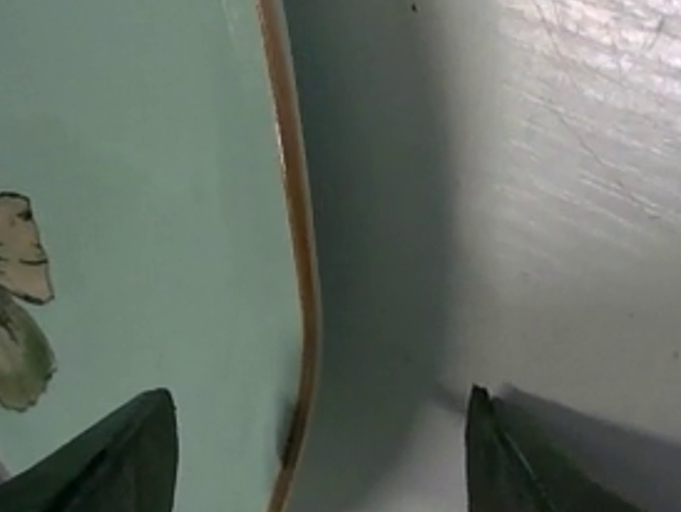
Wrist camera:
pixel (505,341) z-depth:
14.0 cm
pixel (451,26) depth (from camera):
13.1 cm
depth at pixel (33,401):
25.2 cm
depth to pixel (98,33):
18.7 cm
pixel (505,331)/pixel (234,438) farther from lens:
Pixel (234,438)
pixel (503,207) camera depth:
13.4 cm
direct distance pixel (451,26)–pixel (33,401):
16.7 cm
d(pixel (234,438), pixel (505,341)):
6.6 cm
